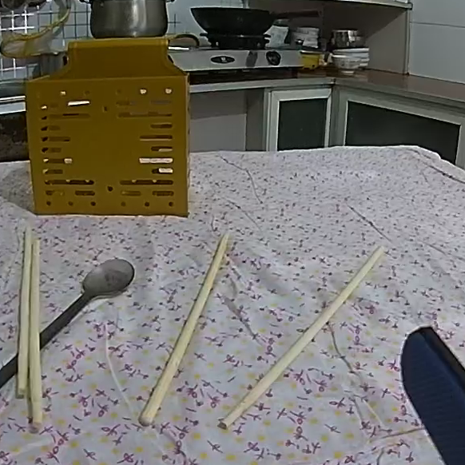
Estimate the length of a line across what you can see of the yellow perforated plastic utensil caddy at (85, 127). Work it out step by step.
Real size ~ 15.0 cm
Endpoints: (27, 127), (188, 127)
Size in pixels = 188 - 27 = 161 px
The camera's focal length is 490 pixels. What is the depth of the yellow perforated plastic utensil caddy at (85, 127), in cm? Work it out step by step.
Depth = focal length * real size / size in pixels = 490 * 15.0 / 161 = 45.7 cm
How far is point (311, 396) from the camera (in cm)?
22.7
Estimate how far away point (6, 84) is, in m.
1.427
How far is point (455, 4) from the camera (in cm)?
172.5
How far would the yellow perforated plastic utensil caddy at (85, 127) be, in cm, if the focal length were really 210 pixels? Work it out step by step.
Depth = focal length * real size / size in pixels = 210 * 15.0 / 161 = 19.6 cm
